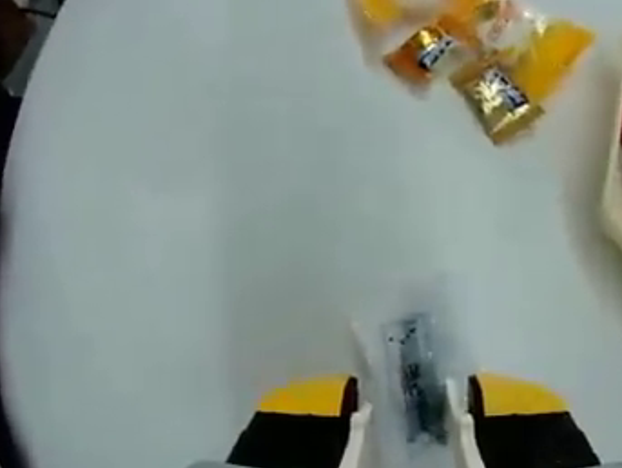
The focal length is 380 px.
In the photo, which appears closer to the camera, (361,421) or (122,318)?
(361,421)

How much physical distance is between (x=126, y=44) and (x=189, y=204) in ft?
0.464

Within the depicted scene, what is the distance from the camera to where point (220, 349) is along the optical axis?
15.7 centimetres

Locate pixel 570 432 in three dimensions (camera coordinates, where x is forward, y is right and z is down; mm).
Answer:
(64, 54, 48)

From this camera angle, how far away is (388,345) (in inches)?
5.60

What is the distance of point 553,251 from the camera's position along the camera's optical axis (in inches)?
5.29

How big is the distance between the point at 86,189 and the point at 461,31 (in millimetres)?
219

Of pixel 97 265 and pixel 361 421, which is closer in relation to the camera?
pixel 361 421

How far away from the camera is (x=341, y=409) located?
0.089 metres

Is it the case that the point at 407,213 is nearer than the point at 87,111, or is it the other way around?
the point at 407,213

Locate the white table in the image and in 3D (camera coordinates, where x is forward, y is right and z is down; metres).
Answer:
(187, 167), at (0.182, -0.062, -0.031)

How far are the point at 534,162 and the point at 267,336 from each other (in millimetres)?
136

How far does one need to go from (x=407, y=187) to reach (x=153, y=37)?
19.3cm

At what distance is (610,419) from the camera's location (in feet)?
0.366

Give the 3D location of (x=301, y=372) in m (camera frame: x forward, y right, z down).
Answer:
(0.147, -0.006, 0.055)

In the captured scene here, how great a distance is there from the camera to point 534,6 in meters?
0.164

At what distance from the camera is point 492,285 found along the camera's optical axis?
13.8cm

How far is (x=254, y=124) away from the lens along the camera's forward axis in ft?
0.587
